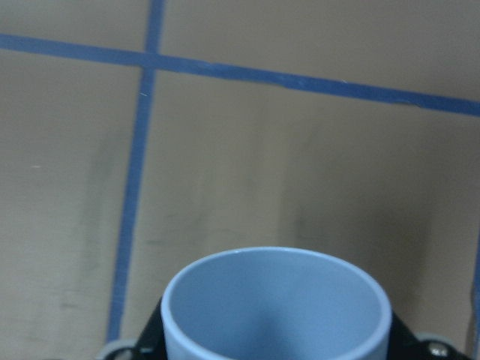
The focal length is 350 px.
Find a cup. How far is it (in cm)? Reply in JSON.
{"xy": [249, 303], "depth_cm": 16.4}
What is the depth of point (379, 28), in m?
0.232
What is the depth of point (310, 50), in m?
0.232
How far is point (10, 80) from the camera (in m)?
0.233
